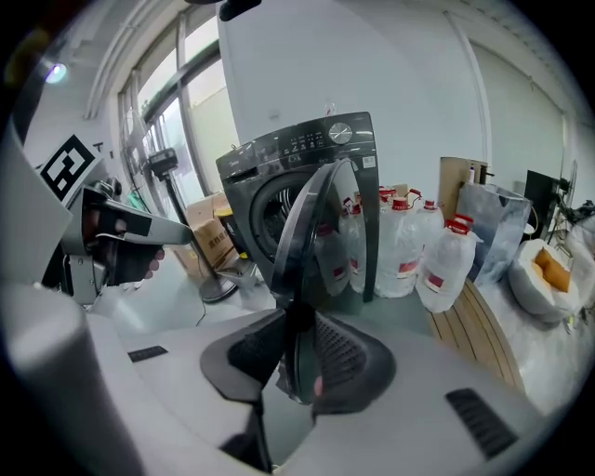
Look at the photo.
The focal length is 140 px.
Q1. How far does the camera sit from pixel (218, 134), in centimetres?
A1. Roughly 138.8 centimetres from the viewpoint.

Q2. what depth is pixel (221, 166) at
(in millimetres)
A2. Depth: 510 millimetres.

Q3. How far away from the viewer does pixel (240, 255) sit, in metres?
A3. Maybe 1.524 metres.

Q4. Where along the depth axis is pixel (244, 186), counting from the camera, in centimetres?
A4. Pixel (244, 186) sits about 52.1 centimetres away.

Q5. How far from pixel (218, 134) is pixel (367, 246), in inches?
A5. About 81.2 inches, straight-line.

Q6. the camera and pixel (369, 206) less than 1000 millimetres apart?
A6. yes

